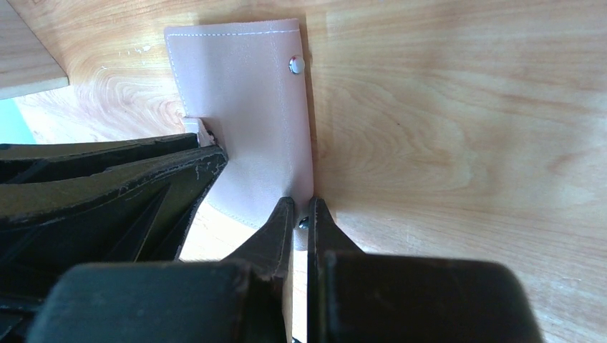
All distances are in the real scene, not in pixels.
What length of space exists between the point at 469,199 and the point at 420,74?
45 mm

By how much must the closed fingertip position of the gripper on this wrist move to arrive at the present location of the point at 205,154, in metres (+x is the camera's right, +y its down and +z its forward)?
(-0.038, -0.025, -0.008)

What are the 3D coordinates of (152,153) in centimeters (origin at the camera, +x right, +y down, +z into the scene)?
(-6.5, -0.7, 13.4)

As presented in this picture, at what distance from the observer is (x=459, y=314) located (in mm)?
30

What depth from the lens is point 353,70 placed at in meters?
0.111

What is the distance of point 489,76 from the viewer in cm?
8.6

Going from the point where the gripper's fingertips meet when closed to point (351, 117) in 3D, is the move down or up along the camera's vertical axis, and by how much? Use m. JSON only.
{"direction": "up", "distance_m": 0.039}

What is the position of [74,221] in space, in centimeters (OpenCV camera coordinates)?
(-7.0, 1.6, 9.4)

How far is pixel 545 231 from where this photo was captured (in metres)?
0.094

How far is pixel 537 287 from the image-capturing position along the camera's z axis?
0.102 meters

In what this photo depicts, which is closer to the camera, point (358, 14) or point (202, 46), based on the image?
point (358, 14)

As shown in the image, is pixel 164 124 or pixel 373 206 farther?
pixel 164 124

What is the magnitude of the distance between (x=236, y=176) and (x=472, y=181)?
4.52 inches

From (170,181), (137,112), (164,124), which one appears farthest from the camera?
(137,112)

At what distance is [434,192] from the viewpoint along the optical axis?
112mm

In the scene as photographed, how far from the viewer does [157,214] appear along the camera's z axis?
12.1cm

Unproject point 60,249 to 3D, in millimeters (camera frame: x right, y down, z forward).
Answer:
(-74, 25, 94)

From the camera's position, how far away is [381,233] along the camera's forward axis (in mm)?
135

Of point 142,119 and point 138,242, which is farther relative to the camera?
point 142,119

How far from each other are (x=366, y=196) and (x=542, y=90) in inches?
2.78

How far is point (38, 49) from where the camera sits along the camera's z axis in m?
0.308

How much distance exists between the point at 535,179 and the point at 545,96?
2.4cm

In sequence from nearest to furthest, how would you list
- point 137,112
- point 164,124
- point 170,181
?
point 170,181 → point 164,124 → point 137,112

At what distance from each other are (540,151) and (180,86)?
0.521ft

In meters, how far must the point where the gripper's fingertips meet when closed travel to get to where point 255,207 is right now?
0.030

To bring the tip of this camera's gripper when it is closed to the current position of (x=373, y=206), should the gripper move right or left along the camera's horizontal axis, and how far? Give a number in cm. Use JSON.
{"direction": "right", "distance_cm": 3.7}
